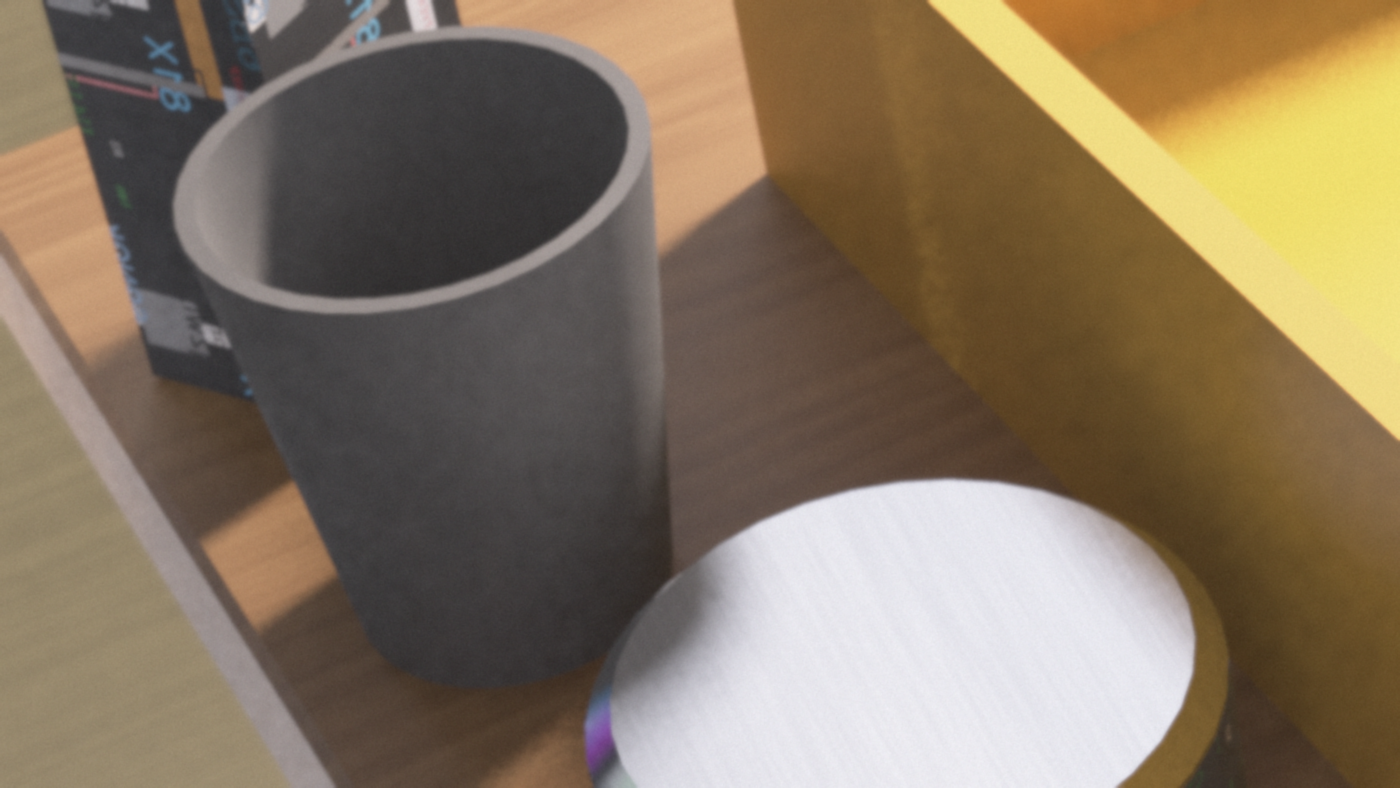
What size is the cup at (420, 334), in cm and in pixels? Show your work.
Physical size ≈ 9.3 cm
Endpoints: (405, 33), (439, 683)
Apparent size = √((439 − 405)² + (683 − 33)²) = 651 px
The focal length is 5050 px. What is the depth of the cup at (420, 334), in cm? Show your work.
Depth = focal length × physical size / apparent size = 5050 × 9.3 / 651 = 72.1 cm
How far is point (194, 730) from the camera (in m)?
1.259
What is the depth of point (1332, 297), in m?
0.758
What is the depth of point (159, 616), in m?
1.237
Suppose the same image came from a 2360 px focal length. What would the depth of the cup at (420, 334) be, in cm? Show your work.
Depth = focal length × physical size / apparent size = 2360 × 9.3 / 651 = 33.7 cm
